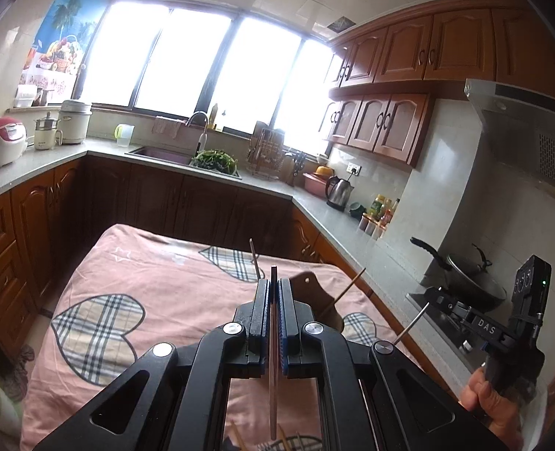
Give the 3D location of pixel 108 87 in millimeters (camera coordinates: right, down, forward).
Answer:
(-1560, -1295, 1375)

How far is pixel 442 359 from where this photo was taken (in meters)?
0.400

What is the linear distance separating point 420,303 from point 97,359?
87.8cm

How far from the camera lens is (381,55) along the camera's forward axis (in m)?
1.034

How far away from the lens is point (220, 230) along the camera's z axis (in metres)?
1.490

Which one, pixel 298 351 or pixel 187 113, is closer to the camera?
pixel 298 351

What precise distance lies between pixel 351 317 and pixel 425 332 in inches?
9.49

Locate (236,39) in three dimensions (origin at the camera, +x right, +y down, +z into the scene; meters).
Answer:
(-0.366, -1.726, 1.562)

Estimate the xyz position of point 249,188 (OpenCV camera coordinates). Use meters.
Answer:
(-0.176, -0.236, 1.416)

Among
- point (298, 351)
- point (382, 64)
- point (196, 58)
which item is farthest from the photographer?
point (196, 58)

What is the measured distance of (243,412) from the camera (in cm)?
25.6

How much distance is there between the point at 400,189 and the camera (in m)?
1.321

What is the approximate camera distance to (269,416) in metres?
0.261

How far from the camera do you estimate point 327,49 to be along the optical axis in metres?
1.731

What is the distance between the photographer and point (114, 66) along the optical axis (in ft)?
4.264

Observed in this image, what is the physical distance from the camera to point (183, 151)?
166.5 centimetres

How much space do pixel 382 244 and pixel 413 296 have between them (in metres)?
0.469

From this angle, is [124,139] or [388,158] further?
[124,139]

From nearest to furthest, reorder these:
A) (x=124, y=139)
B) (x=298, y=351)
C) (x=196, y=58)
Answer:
1. (x=298, y=351)
2. (x=124, y=139)
3. (x=196, y=58)

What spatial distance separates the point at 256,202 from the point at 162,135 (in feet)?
3.242

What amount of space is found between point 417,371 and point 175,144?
6.351 ft

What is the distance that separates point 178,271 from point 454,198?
1.054 m

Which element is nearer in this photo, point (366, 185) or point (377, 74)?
point (377, 74)
